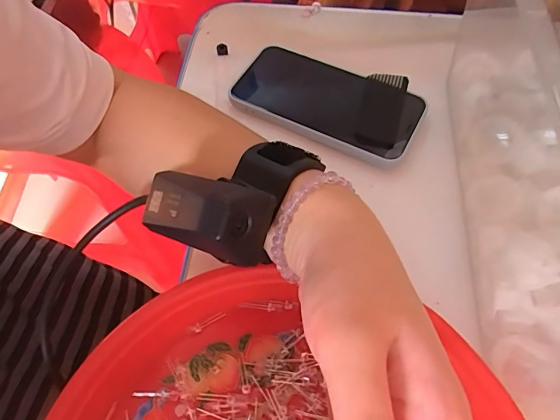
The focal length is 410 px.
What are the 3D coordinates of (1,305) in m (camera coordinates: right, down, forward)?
(-0.216, 0.074, 0.321)

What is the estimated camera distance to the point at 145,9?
3.702ft

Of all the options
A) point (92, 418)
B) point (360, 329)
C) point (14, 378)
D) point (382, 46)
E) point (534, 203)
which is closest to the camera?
point (360, 329)

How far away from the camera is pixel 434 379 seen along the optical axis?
136 mm

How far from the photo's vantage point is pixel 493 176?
10.84 inches

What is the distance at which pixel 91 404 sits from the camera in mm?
218

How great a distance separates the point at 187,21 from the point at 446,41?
37.76 inches

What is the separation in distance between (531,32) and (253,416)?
14.25 inches

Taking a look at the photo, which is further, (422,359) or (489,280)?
(489,280)

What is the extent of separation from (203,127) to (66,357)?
0.213 meters

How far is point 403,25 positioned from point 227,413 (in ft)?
1.209

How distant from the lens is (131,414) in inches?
8.86

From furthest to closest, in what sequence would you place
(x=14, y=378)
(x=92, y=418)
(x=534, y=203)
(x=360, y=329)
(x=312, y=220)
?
(x=14, y=378) > (x=534, y=203) > (x=92, y=418) > (x=312, y=220) > (x=360, y=329)

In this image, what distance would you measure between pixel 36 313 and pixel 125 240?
1.402 ft

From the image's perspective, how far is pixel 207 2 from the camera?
1088 mm

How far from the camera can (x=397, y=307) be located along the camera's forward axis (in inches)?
5.75

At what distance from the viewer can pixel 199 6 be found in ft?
3.630

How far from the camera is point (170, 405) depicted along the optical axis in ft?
0.742

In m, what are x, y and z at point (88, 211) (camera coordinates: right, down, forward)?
(-0.489, 0.004, 1.056)

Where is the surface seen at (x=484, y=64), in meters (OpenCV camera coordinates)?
(0.156, -0.111, 0.312)

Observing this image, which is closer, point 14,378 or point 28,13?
point 28,13

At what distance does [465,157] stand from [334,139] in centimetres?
9.3
